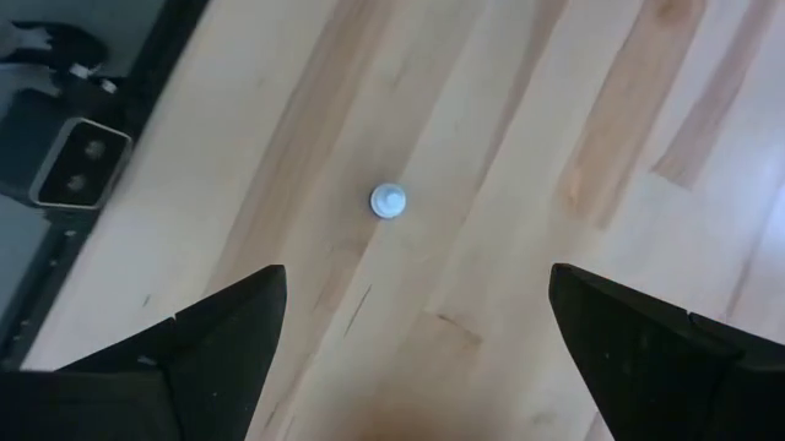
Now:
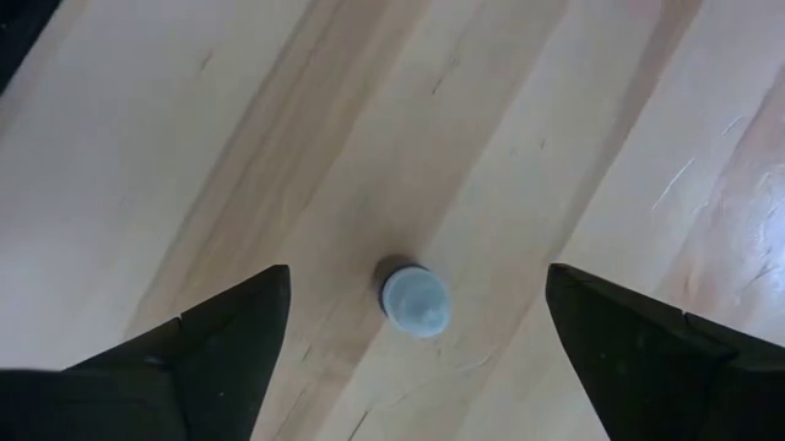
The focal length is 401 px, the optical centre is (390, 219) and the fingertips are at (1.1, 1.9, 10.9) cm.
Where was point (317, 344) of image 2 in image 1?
[336, 245]
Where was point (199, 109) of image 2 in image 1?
[258, 110]
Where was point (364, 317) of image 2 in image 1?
[364, 226]
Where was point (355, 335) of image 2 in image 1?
[359, 237]
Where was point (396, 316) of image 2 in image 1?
[378, 209]
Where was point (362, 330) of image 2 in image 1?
[363, 234]
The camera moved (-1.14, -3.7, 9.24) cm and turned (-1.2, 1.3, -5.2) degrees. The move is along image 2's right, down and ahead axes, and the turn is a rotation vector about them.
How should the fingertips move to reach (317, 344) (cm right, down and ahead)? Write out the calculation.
Same point in image 1: (336, 245)
Lens distortion: small
Corrected for the turn = (336, 245) rotated by (1.2, -1.3, 5.2) degrees = (325, 231)
Parallax in y = 231 − 344 = -113 px
Pixels from centre = 231 − 219 = 12 px
Depth = (focal length × move down − pixels from centre × move ahead) / parallax = (401 × (-3.7) − 12 × 9.24) / (-113) = (-1483.7 − 110.88) / (-113) = -1594.58 / (-113) = 14.1 cm
Right of the camera = (x − centre x) × depth / focal length = (317 − 390) × 14.1 / 401 = -2.6 cm
Down from the camera = (y − centre y) × depth / focal length = (344 − 219) × 14.1 / 401 = 4.4 cm
From the fingertips = (right, down, depth) − fingertips = (-2.6, 4.4, 14.1) − (1.1, 1.9, 10.9) = (-3.7, 2.5, 3.2) cm
Would the fingertips close on that exact spot? no
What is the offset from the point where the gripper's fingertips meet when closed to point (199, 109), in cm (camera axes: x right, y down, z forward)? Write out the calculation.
Same point in image 1: (258, 110)
Lens distortion: small
Corrected for the turn = (258, 110) rotated by (1.2, -1.3, 5.2) degrees = (258, 88)
Parallax in x = 258 − 199 = 59 px
Pixels from centre = 258 − 390 = -132 px
Depth = (focal length × move right − pixels from centre × move ahead) / parallax = (401 × (-1.14) − (-132) × 9.24) / 59 = (-457.14 − (-1219.68)) / 59 = 762.54 / 59 = 12.9 cm
Right of the camera = (x − centre x) × depth / focal length = (199 − 390) × 12.9 / 401 = -6.1 cm
Down from the camera = (y − centre y) × depth / focal length = (109 − 219) × 12.9 / 401 = -3.5 cm
From the fingertips = (right, down, depth) − fingertips = (-6.1, -3.5, 12.9) − (1.1, 1.9, 10.9) = (-7.2, -5.4, 2.0) cm
Would the fingertips close on that exact spot? no
